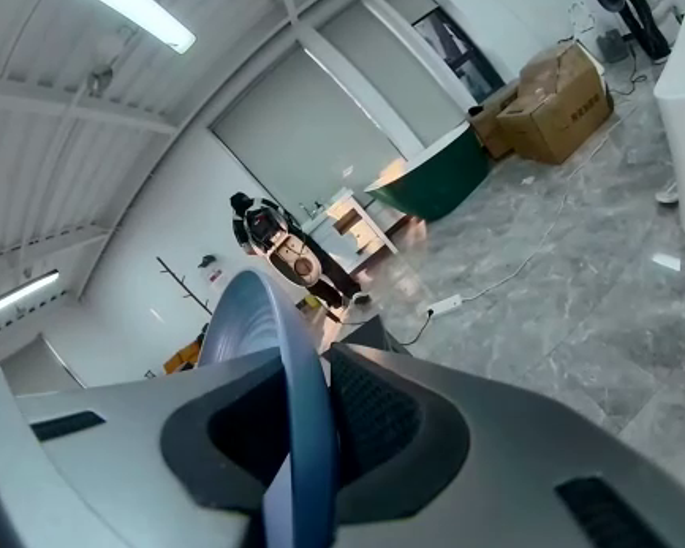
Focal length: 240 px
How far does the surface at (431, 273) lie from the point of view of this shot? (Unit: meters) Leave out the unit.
1.78

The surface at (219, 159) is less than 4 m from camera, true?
yes

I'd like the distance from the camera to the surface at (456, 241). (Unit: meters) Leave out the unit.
1.81

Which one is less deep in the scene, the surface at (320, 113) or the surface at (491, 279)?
surface at (491, 279)

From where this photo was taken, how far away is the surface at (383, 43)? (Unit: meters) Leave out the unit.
2.08

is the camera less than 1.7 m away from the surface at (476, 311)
yes

